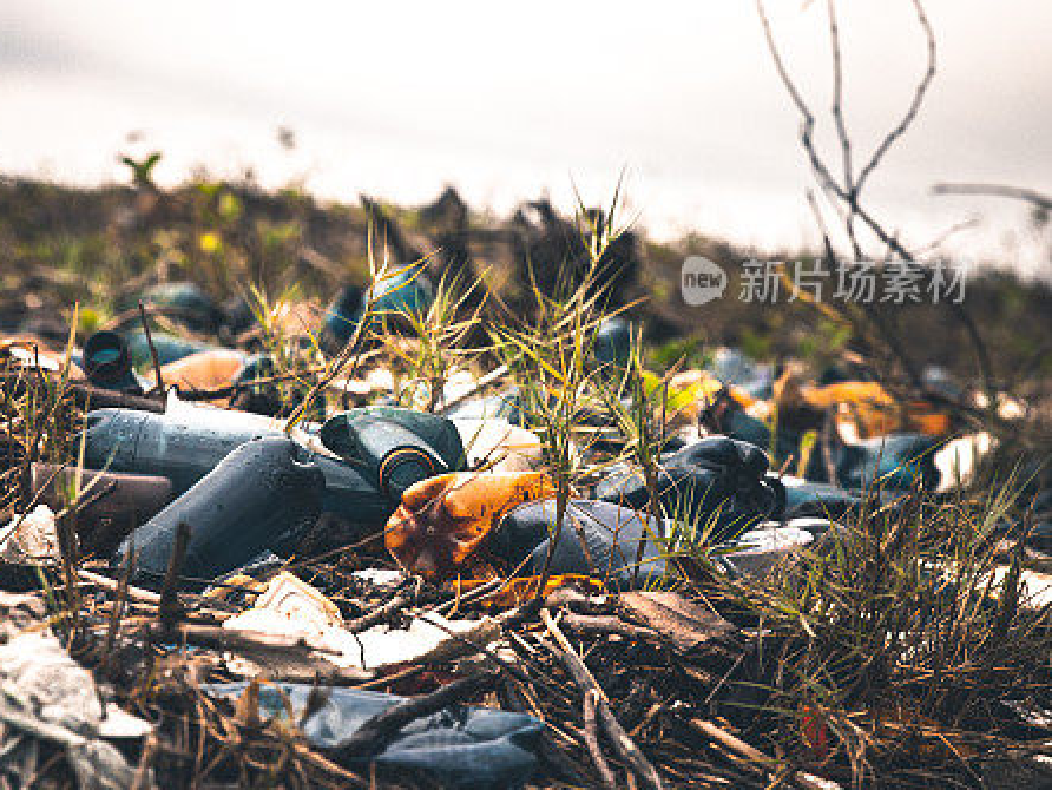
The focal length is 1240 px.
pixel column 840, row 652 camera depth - 0.797 m
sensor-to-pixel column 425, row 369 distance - 1.093 m
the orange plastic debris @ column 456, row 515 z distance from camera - 0.888 m
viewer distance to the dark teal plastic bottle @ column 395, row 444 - 0.958 m
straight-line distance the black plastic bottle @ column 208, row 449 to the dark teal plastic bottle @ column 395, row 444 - 0.145 m
